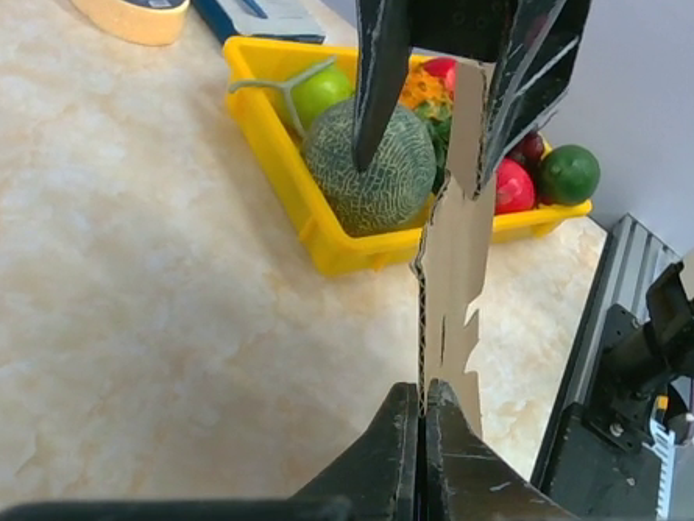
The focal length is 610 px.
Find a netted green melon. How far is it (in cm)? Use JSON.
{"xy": [371, 202], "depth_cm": 49.9}
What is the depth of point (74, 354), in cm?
39.2
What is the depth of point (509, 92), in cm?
21.2
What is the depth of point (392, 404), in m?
0.125
